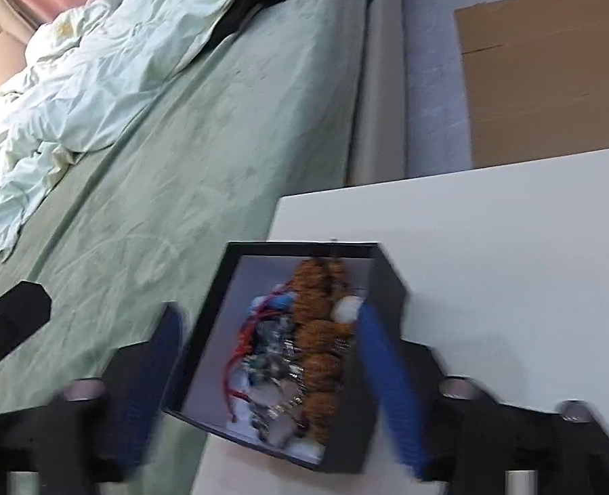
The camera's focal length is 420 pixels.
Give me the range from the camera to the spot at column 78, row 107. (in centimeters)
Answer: Roughly 66.6 centimeters.
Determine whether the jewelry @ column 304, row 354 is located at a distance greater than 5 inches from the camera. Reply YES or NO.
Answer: YES.
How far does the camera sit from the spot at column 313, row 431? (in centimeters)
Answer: The depth is 19.3 centimeters.
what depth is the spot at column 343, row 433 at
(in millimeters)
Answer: Close to 183 millimeters.
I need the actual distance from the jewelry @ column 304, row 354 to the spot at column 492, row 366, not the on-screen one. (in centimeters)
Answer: Roughly 10.5 centimeters in a straight line.
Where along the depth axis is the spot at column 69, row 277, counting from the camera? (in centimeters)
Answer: It's 48.1 centimeters away.
